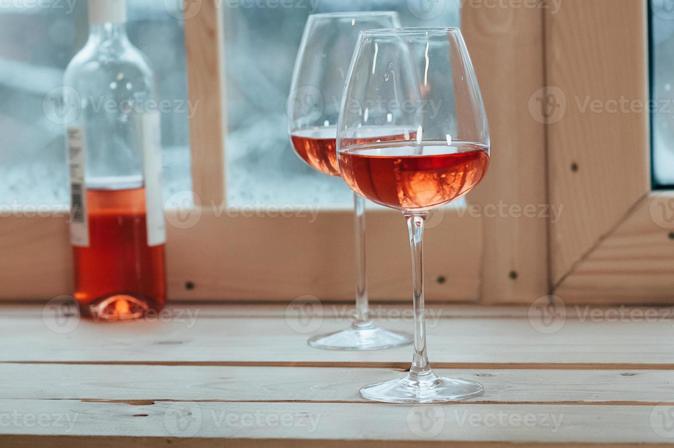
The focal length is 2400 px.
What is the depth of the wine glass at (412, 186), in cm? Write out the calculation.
Edges: (412, 28), (412, 402)
Actual size ≈ 22.7 cm
Size in the image = 402 - 28 = 374 px
Depth = focal length · actual size / size in the image = 2400 · 22.7 / 374 = 145.7 cm
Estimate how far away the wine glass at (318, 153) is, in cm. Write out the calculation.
Edges: (341, 12), (354, 349)
Actual size ≈ 22.7 cm
Size in the image = √((354 - 341)² + (349 - 12)²) = 337 px
Depth = focal length · actual size / size in the image = 2400 · 22.7 / 337 = 161.7 cm
